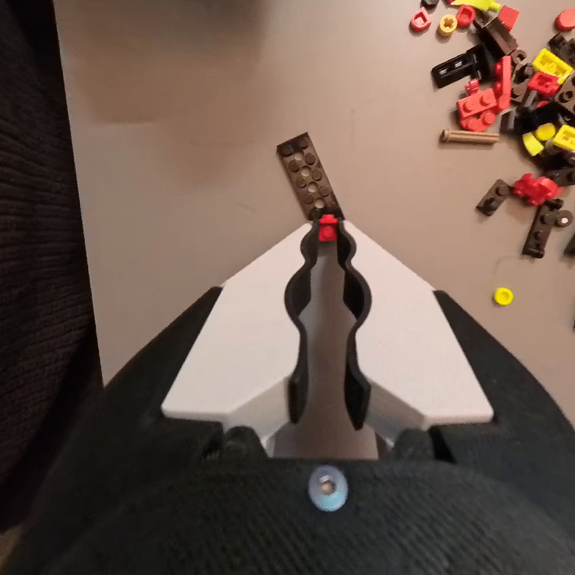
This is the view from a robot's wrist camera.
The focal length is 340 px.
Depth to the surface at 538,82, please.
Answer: 5.1in
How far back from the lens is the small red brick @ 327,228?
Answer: 6.0in
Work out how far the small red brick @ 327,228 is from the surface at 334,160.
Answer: 1.3in
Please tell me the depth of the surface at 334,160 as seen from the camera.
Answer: 6.0in
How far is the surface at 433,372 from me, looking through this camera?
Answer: 2.8in
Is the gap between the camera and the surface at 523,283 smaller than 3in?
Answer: no
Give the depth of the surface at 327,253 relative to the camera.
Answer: 6.4in
